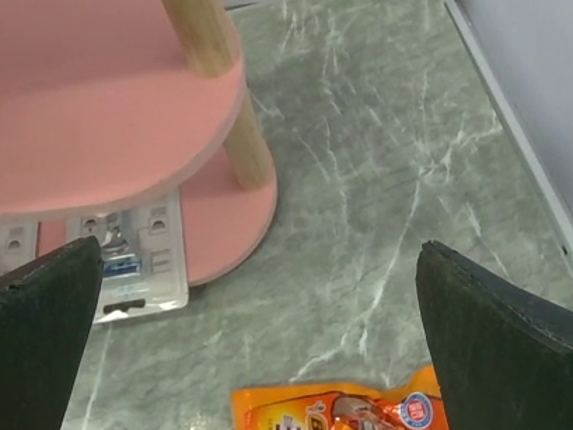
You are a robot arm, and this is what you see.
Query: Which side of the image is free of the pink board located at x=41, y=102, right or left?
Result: right
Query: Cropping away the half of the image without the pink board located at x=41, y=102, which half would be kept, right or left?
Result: left
